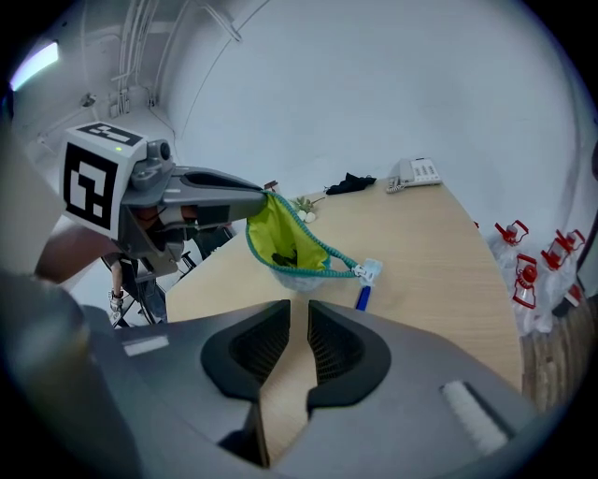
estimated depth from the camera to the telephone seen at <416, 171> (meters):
0.449
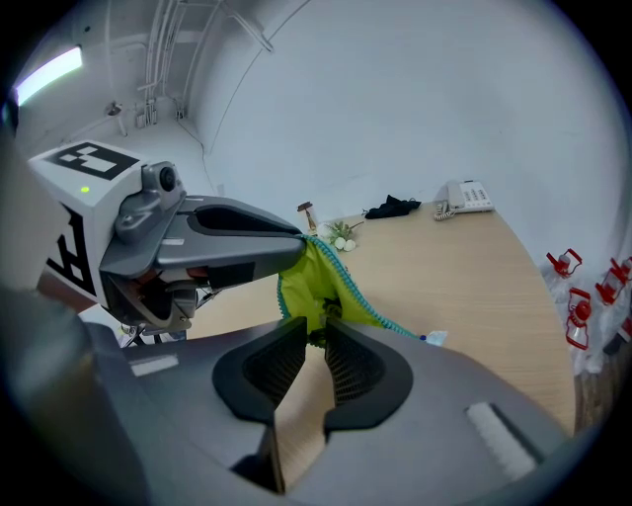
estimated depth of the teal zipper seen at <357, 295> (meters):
0.097
